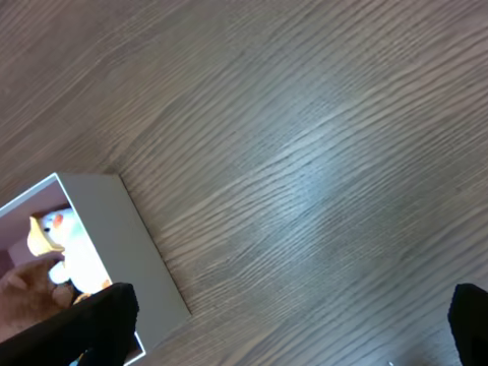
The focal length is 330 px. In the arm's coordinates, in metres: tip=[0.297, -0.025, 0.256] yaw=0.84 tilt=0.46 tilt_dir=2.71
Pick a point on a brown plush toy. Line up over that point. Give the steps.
Brown plush toy: pixel (22, 299)
Where the gripper would land: (323, 216)
Offset right in the image ≈ -0.310 m
Offset up in the image ≈ -0.089 m
Image right, in the arm's axes = (cos(yaw), sin(yaw)) = (cos(0.84), sin(0.84)) = (0.667, 0.745)
Image up, in the arm's axes = (-sin(yaw), cos(yaw)) = (-0.745, 0.667)
Move = offset right × image right + offset up × image up = -0.310 × (0.667, 0.745) + (-0.089) × (-0.745, 0.667) = (-0.140, -0.290) m
New position = tip + move = (0.297, -0.025) + (-0.140, -0.290) = (0.157, -0.315) m
Distance to move = √((-0.140)² + (-0.290)²) = 0.322 m
Already lined up (within 0.02 m)? 0.322 ≥ 0.02, so no
